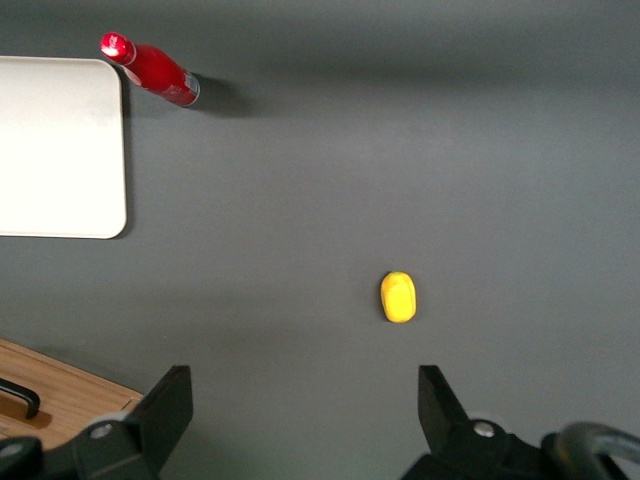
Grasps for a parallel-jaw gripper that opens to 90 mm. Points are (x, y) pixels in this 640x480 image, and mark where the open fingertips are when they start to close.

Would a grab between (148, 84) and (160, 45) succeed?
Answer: No

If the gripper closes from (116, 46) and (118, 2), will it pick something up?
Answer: No

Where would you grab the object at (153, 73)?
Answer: [[124, 80], [146, 41]]

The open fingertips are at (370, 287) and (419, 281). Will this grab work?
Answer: Yes

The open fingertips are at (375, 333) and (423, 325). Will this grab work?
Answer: No

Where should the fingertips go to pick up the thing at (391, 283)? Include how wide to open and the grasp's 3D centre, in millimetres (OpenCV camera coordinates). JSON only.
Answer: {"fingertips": [[374, 298], [418, 289]], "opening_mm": 70, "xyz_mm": [113, 85, 608]}

